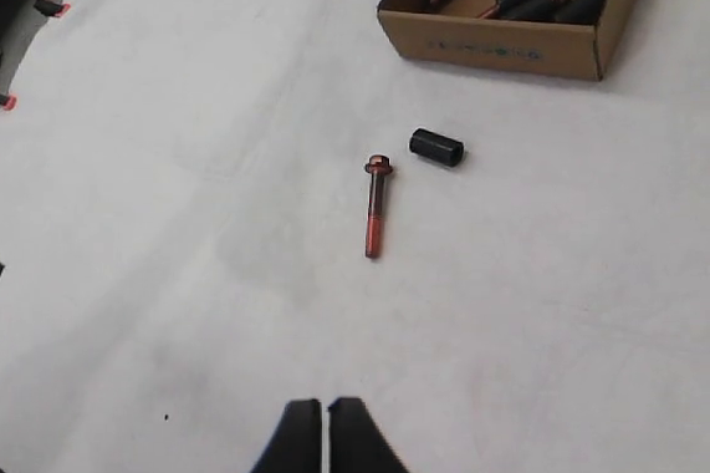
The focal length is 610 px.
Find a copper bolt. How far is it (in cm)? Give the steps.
Position in the image: (379, 167)
Edges: (378, 154), (378, 257)
Size in pixels = 257 - 154 = 103 px
Physical size ≈ 7.2 cm
Depth = focal length * physical size / size in pixels = 610 * 7.2 / 103 = 42.6 cm
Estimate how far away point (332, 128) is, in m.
0.478
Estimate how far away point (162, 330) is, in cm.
49.3
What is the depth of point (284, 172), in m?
0.489
